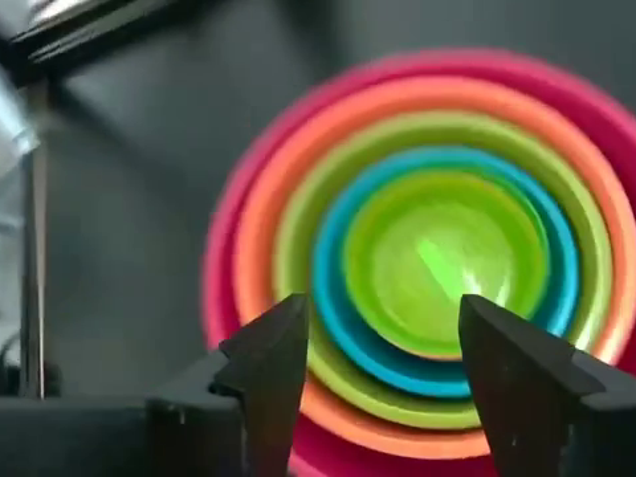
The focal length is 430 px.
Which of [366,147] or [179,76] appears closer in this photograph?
[366,147]

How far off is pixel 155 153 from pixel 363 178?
0.275 m

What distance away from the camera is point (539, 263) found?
24.7 cm

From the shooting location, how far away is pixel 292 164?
291mm

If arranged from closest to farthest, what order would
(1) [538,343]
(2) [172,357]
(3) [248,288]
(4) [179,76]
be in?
(1) [538,343] < (3) [248,288] < (2) [172,357] < (4) [179,76]

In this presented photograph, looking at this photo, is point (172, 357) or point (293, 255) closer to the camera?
point (293, 255)

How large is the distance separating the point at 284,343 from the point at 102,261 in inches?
16.21

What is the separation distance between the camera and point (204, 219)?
0.420m

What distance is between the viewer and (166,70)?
511 mm

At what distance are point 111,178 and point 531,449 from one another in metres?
0.491

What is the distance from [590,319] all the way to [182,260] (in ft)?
1.087

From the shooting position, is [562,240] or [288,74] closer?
[562,240]

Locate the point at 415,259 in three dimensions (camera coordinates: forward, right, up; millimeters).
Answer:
(276, 63, -13)

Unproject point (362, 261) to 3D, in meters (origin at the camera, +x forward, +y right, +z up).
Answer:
(0.278, 0.029, -0.015)

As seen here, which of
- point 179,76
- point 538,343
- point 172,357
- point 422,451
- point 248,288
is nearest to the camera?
point 538,343

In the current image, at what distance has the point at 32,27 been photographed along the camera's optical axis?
0.537m

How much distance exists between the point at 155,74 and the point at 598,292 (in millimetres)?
500

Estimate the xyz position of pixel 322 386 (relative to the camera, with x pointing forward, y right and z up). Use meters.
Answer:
(0.244, 0.003, -0.084)

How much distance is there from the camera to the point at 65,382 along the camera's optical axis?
39.2cm

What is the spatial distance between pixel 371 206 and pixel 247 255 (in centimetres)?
8.7

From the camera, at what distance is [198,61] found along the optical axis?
502mm

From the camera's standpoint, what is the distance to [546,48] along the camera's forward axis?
0.390 m

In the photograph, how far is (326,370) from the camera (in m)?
0.244
